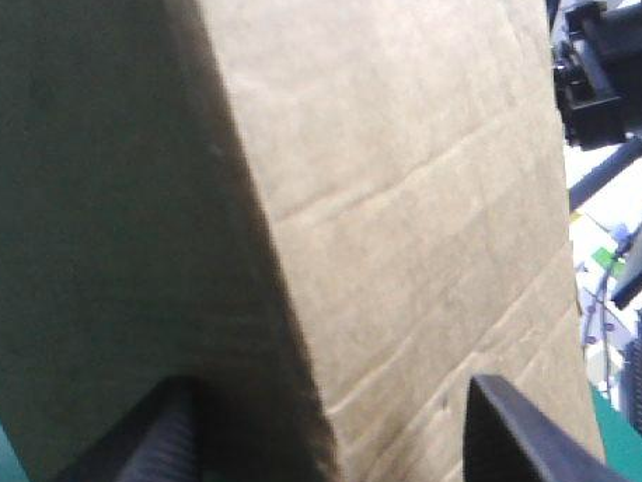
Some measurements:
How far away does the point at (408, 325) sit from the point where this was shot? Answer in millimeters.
131 mm

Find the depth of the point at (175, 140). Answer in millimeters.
97 mm

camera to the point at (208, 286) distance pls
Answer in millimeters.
106 mm

